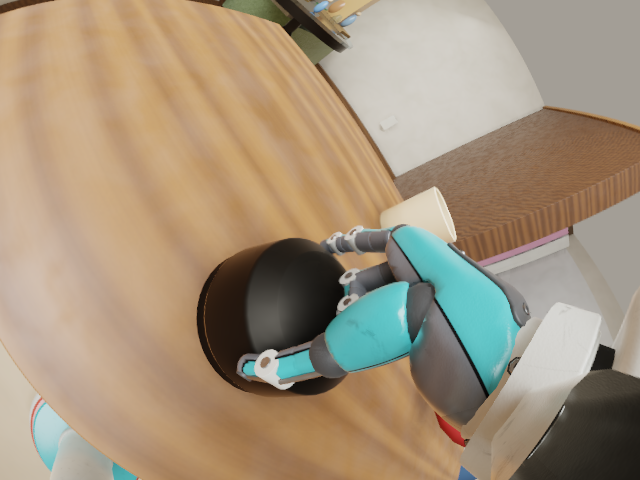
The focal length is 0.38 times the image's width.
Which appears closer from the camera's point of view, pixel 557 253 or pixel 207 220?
pixel 207 220

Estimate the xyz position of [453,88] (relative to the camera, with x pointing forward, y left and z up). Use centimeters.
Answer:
(230.6, -167.0, 189.5)

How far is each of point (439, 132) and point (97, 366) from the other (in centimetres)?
343.7

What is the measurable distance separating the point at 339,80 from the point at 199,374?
3.549m

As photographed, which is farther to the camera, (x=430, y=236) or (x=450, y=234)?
(x=450, y=234)

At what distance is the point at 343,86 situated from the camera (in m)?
2.855

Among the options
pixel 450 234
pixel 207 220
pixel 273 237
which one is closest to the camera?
pixel 207 220

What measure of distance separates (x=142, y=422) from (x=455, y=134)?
11.372ft

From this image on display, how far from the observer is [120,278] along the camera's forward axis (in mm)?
85

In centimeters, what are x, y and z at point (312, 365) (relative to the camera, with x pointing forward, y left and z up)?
(6.5, 0.2, -3.7)

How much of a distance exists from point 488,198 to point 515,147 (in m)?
0.936

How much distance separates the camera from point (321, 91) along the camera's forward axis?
0.341 m

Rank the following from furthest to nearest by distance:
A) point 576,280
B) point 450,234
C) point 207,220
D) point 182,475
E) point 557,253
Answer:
point 557,253
point 576,280
point 450,234
point 207,220
point 182,475

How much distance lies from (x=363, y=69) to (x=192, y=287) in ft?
11.305

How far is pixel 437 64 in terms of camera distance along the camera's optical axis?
7.277 ft

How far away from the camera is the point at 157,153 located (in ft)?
0.381

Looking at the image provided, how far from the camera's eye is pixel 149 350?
0.275ft

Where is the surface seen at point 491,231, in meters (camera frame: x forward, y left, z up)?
(1.076, -0.917, 0.045)

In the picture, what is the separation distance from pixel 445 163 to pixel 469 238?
5.525ft

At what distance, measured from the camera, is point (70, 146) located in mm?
72

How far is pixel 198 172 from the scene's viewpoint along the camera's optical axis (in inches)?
5.37

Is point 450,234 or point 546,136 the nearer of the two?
point 450,234

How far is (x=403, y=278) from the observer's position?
6.6 cm
